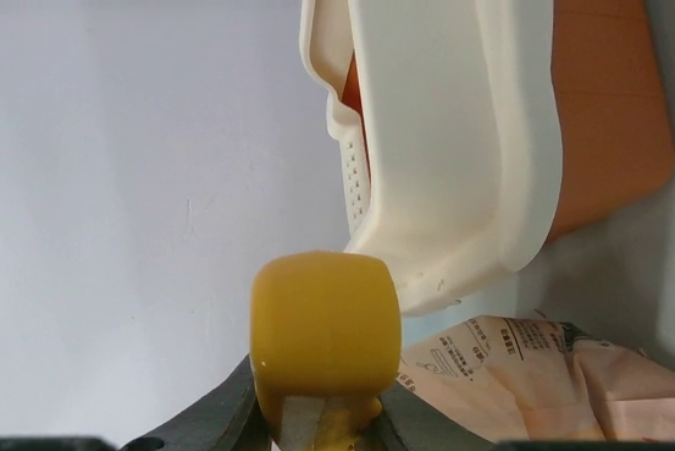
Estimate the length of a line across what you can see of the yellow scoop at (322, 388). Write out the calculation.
Actual size ≈ 2.2 cm
Edge pixels: (256, 388), (386, 388)
Size in pixels = 386 - 256 = 130 px
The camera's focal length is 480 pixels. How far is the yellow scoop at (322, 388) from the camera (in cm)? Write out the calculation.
Distance = focal length × actual size / size in pixels = 480 × 2.2 / 130 = 8.1 cm
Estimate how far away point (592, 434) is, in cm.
28.1
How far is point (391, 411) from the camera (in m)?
0.090
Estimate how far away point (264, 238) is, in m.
0.800
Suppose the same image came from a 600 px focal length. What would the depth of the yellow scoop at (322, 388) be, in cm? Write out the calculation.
Distance = focal length × actual size / size in pixels = 600 × 2.2 / 130 = 10.2 cm
